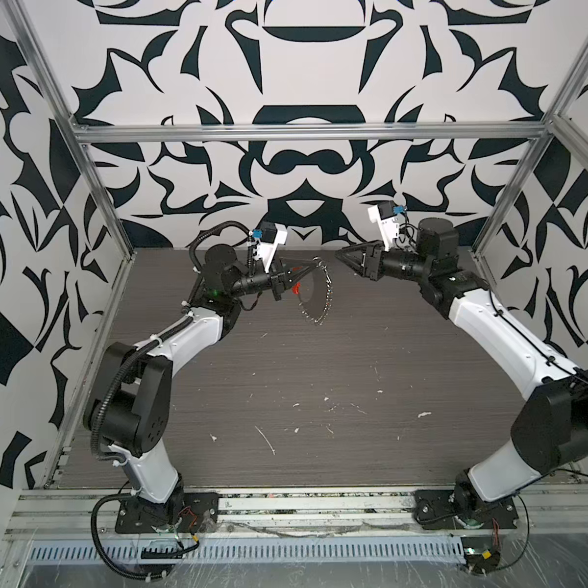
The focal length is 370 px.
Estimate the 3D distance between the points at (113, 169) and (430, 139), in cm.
88.7
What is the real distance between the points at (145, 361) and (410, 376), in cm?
68.9
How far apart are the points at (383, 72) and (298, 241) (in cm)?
54.7
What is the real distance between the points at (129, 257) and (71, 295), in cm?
31.8
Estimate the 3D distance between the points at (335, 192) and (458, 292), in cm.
62.3
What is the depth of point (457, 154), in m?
1.03
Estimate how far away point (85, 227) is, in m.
1.05
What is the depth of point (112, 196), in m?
1.13
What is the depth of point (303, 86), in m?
0.89
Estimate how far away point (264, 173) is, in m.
1.07
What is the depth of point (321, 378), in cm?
96.3
